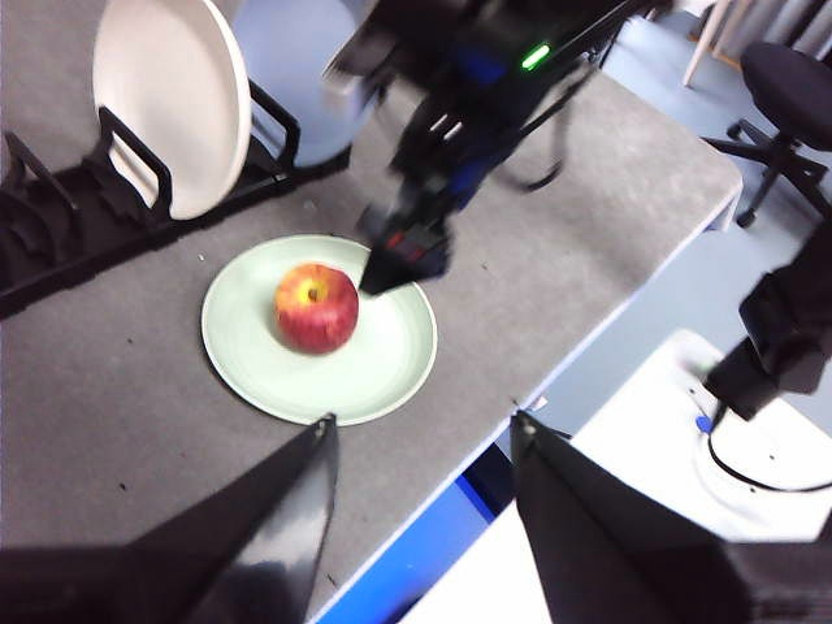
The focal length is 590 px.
**At what distance from the camera does the green plate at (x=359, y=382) appear (cm)?**
50.2

**what's the forward distance to the apple from the fingertips along the gripper's pointing direction
Use cm.**
33.0

**Determine the left-right offset of the green plate from the fingertips. Use cm.**
left 5.6

